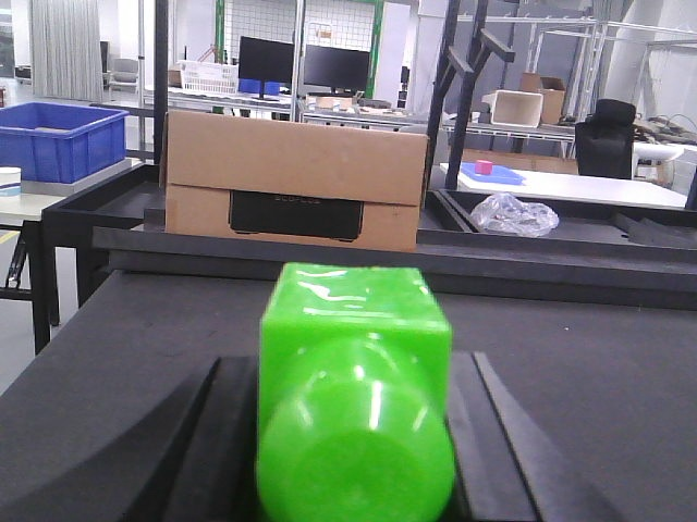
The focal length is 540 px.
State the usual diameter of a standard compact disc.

A standard compact disc is 12 centimetres across.

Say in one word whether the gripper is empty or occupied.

Occupied

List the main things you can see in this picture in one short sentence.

A bright green object, a dark tabletop, a cardboard box, a blue plastic crate, a white basket, a clear plastic bag and computer monitors are in view.

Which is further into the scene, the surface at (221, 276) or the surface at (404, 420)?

The surface at (221, 276).

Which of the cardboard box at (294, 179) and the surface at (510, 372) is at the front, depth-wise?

The surface at (510, 372).

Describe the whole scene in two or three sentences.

A shiny bright green object is held close to the camera between dark gripper fingers, above a dark work surface. Behind it are more tables holding boxes, trays and other items. The background looks like a bright workshop or lab with monitors and metal frames.

